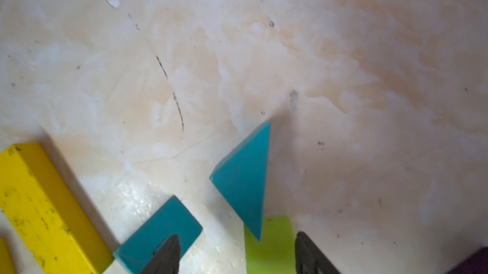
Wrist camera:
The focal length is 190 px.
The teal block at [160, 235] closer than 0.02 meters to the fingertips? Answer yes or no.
no

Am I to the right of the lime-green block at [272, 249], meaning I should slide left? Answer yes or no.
no

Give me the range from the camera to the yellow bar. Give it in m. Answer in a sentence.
Seen from the camera, the yellow bar lies at a depth of 0.111 meters.

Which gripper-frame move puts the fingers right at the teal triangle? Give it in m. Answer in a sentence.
To bring the fingertips to the teal triangle, the gripper must move 0.004 meters right, 0.031 meters up and 0.012 meters forward.

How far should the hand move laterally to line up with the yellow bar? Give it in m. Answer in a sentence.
With respect to the gripper tips, the lateral displacement of the yellow bar is 0.115 meters left.

